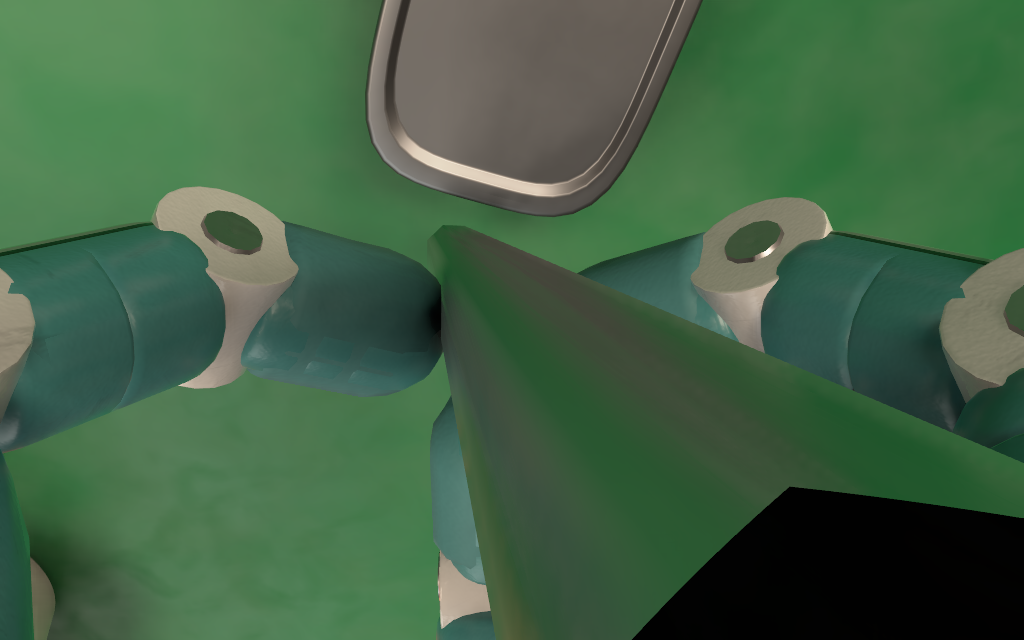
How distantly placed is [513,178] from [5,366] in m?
0.173

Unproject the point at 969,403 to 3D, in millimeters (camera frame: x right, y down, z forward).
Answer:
(37, 7, 75)

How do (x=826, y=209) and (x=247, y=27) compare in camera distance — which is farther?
(x=826, y=209)

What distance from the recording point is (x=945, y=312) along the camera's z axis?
0.081 metres

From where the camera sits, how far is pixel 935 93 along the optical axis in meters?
0.282

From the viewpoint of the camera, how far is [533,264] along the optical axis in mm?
92

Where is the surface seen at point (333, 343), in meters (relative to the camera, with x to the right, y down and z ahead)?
(-0.020, 0.003, 0.106)

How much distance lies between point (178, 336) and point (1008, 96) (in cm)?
27.3

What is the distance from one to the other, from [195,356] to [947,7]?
25.0cm

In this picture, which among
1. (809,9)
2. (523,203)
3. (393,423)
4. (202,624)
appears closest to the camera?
(523,203)

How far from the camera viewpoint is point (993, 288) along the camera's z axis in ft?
0.262

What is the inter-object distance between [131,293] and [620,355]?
65 millimetres

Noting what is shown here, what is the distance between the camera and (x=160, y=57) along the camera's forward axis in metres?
0.271

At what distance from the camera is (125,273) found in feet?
0.287

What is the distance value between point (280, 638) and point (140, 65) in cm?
27.1

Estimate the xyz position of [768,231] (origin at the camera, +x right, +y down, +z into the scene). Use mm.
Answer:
(28, -10, 103)

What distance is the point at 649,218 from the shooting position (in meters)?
0.305

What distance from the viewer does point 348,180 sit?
295 mm

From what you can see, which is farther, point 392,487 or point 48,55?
point 392,487

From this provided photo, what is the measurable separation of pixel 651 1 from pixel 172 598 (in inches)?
13.10

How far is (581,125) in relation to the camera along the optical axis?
22.8 cm

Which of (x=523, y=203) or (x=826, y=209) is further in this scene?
(x=826, y=209)

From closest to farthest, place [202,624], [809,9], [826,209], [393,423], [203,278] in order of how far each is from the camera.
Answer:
1. [203,278]
2. [809,9]
3. [826,209]
4. [393,423]
5. [202,624]
